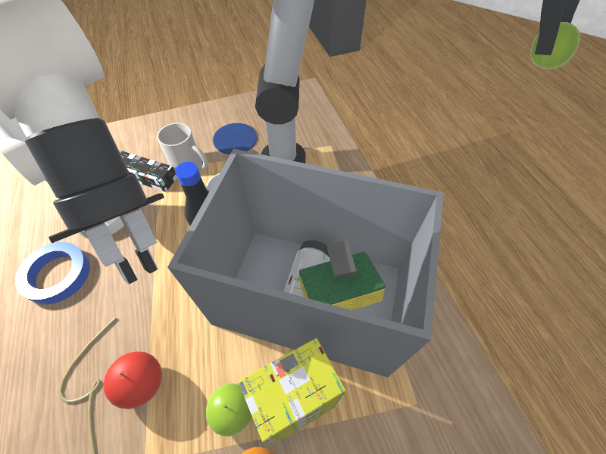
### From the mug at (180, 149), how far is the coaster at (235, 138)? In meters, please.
I get 0.163 m.

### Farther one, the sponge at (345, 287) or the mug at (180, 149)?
That would be the mug.

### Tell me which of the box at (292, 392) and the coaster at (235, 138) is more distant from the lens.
The coaster is farther.

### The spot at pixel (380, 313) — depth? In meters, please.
I'd say 0.588 m.

